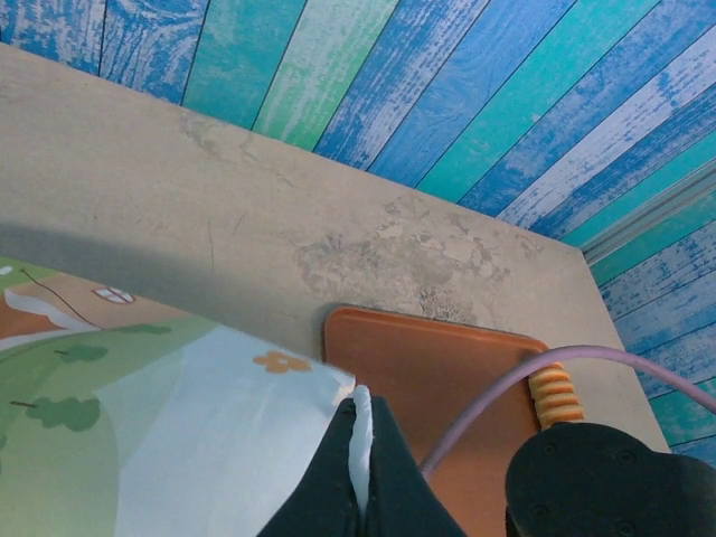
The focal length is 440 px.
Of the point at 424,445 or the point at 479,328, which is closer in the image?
the point at 424,445

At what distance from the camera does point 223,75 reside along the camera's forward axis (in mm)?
542

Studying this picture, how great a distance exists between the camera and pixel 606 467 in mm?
161

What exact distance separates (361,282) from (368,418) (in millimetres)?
462

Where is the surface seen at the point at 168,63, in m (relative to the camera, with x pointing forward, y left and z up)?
(0.521, 0.231, 0.248)

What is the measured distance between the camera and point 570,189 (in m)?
0.788

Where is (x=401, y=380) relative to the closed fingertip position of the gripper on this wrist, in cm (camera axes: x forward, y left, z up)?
(39.3, -4.5, -9.2)

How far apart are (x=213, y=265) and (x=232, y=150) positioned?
0.582ft

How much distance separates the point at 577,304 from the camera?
78.1cm

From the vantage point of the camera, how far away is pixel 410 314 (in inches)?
21.85

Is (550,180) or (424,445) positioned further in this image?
(550,180)

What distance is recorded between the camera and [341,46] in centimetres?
53.0

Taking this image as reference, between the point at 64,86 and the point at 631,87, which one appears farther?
the point at 631,87

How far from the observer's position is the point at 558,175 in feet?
2.478

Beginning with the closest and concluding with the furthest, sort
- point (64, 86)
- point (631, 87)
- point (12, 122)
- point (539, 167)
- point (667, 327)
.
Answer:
1. point (12, 122)
2. point (64, 86)
3. point (631, 87)
4. point (539, 167)
5. point (667, 327)

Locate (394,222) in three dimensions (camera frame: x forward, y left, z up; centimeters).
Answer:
(63.9, -5.0, 6.8)

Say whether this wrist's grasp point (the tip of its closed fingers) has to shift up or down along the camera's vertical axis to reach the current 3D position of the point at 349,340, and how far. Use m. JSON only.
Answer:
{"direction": "down", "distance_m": 0.046}

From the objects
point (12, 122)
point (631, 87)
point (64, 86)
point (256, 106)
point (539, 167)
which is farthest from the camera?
point (539, 167)

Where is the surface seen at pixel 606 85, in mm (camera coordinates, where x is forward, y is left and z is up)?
(616, -352, 262)

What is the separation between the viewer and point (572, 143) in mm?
698

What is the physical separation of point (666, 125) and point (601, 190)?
0.481ft

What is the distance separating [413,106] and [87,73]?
41.1 cm

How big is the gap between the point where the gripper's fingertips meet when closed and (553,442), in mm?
120

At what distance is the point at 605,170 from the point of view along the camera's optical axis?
756 millimetres

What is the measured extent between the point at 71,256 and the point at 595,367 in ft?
2.409

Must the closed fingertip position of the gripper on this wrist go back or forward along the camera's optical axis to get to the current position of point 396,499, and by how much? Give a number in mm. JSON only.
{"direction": "back", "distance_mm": 39}

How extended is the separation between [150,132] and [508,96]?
47.4 centimetres
